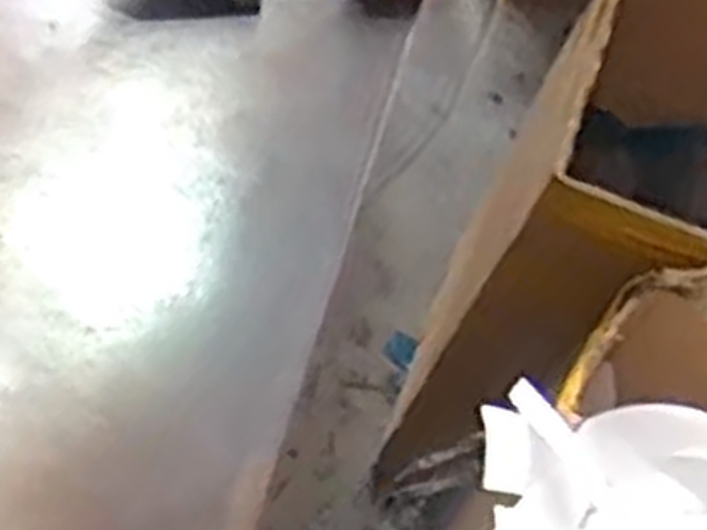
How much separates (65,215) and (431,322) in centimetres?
105.6

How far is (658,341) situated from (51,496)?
28.10 inches

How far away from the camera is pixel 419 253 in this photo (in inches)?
81.63

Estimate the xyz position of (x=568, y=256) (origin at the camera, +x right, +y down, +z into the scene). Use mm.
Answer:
(188, -3, 1157)

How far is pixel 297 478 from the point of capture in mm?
1544

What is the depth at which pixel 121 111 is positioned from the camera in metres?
0.75

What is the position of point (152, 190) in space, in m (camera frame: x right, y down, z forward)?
(-0.123, -0.045, 0.717)

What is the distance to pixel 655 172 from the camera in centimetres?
175.6

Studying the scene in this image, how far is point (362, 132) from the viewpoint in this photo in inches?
32.10

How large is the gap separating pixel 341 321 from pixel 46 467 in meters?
1.10

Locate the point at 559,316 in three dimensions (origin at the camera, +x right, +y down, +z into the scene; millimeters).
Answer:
(189, 53, 1201)

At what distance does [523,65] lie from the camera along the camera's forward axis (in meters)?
2.12

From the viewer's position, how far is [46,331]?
2.109 ft

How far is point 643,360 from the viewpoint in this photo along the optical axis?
3.807ft

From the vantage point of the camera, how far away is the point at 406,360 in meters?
1.66
